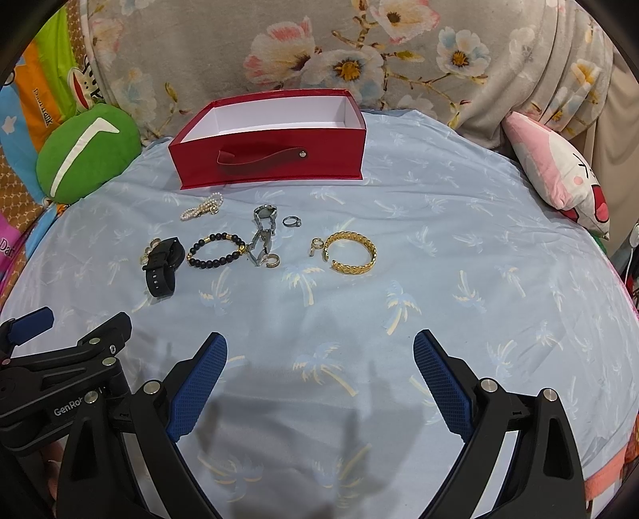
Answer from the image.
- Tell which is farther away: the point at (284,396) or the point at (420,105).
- The point at (420,105)
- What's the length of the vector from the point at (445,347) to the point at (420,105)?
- 25.8 inches
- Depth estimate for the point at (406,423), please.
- 6.0 inches
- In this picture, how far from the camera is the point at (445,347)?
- 7.7 inches
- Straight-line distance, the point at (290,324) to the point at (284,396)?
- 2.5 inches
